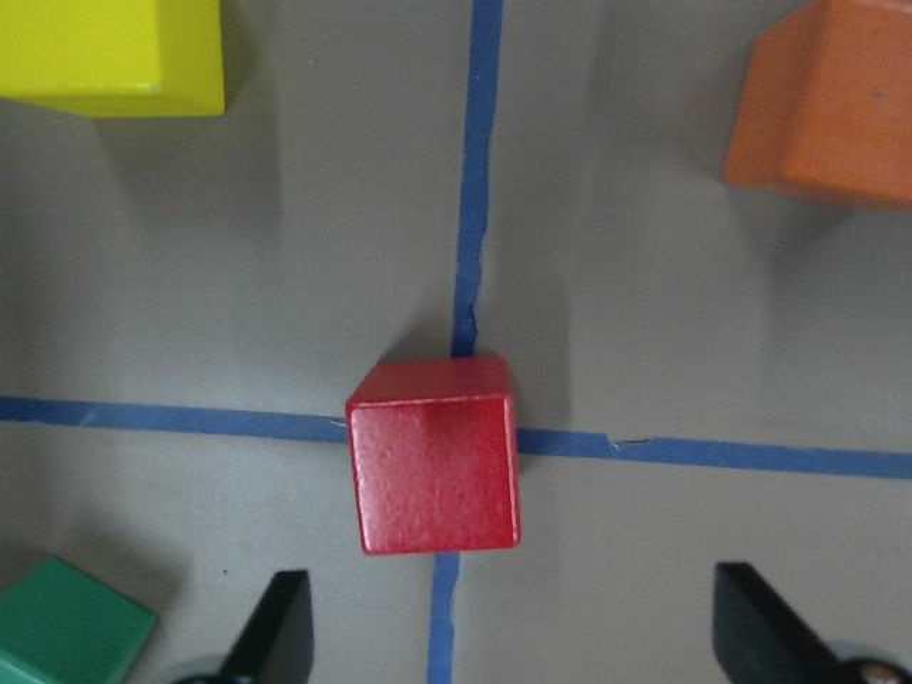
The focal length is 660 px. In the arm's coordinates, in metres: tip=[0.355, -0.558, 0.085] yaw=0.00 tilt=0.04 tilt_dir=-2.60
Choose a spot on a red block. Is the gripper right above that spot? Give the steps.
Red block: pixel (432, 423)
Going straight down, the gripper lands at: (503, 516)
Gap right in the image ≈ -0.020 m
Gap up in the image ≈ 0.029 m
Image right, in the arm's axes = (cos(yaw), sin(yaw)) = (cos(0.00), sin(0.00)) = (1.000, 0.000)
Image up, in the arm's axes = (-sin(yaw), cos(yaw)) = (0.000, 1.000)
Move = gap right * image right + gap up * image up = -0.020 * (1.000, 0.000) + 0.029 * (0.000, 1.000) = (-0.020, 0.029) m
New position = tip + move = (0.355, -0.558) + (-0.020, 0.029) = (0.335, -0.529) m
Distance to move = sqrt((-0.020)^2 + 0.029^2) = 0.035 m
Lined up (within 0.02 m)? 0.035 >= 0.02, so no
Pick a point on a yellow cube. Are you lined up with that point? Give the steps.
Yellow cube: pixel (93, 57)
Going straight down, the gripper lands at: (503, 516)
Gap right in the image ≈ -0.107 m
Gap up in the image ≈ 0.133 m
Image right, in the arm's axes = (cos(yaw), sin(yaw)) = (cos(0.00), sin(0.00)) = (1.000, 0.000)
Image up, in the arm's axes = (-sin(yaw), cos(yaw)) = (0.000, 1.000)
Move = gap right * image right + gap up * image up = -0.107 * (1.000, 0.000) + 0.133 * (0.000, 1.000) = (-0.107, 0.133) m
New position = tip + move = (0.355, -0.558) + (-0.107, 0.133) = (0.248, -0.425) m
Distance to move = sqrt((-0.107)^2 + 0.133^2) = 0.171 m
Lined up (within 0.02 m)? 0.171 >= 0.02, so no
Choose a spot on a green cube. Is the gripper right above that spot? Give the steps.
Green cube: pixel (71, 630)
Going straight down, the gripper lands at: (503, 516)
Gap right in the image ≈ -0.154 m
Gap up in the image ≈ -0.051 m
Image right, in the arm's axes = (cos(yaw), sin(yaw)) = (cos(0.00), sin(0.00)) = (1.000, 0.000)
Image up, in the arm's axes = (-sin(yaw), cos(yaw)) = (0.000, 1.000)
Move = gap right * image right + gap up * image up = -0.154 * (1.000, 0.000) + (-0.051) * (0.000, 1.000) = (-0.154, -0.051) m
New position = tip + move = (0.355, -0.558) + (-0.154, -0.051) = (0.201, -0.609) m
Distance to move = sqrt((-0.154)^2 + (-0.051)^2) = 0.162 m
Lined up (within 0.02 m)? 0.162 >= 0.02, so no
